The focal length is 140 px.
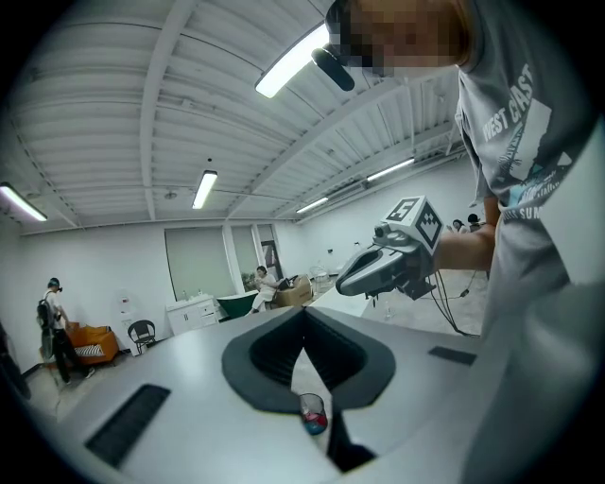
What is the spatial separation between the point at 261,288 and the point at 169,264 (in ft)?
7.412

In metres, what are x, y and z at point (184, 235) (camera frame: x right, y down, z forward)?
(-2.965, -0.077, 3.012)

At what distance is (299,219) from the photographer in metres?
5.258

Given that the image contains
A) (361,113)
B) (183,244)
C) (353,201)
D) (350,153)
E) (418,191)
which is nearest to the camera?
(361,113)

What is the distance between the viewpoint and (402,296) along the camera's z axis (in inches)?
84.88

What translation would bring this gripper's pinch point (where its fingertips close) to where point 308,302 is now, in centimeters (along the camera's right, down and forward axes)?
(13.4, 151.9, 322.5)

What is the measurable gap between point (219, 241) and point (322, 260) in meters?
3.635

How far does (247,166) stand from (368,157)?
2.524 m

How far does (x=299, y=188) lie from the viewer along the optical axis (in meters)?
3.643

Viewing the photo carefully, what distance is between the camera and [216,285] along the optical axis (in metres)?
3.321

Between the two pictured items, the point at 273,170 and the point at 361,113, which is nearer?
the point at 361,113

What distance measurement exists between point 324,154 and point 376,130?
1.011 m

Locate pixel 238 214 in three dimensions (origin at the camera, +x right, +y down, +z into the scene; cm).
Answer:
(-187.6, -72.8, 396.0)

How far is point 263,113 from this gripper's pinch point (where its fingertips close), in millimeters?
1974

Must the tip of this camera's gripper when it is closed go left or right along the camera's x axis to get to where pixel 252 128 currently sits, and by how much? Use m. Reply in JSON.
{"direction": "left", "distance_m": 0.624}

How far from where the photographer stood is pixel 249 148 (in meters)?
1.808

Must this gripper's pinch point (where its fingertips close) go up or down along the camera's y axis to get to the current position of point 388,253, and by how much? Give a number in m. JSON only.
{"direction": "up", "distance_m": 0.031}

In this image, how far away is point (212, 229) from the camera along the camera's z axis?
142.51 inches

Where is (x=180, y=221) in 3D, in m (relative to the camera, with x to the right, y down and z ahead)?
(-3.051, -0.430, 2.918)

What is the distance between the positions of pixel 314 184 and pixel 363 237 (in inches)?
90.53

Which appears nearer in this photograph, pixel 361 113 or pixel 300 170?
pixel 361 113

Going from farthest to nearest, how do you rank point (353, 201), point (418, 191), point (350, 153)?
point (353, 201) > point (418, 191) > point (350, 153)

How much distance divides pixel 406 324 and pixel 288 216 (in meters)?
4.540

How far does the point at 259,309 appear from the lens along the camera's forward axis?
101.50 inches

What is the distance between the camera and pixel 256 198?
11.582 ft

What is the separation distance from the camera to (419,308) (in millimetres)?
1614

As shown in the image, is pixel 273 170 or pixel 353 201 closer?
pixel 273 170
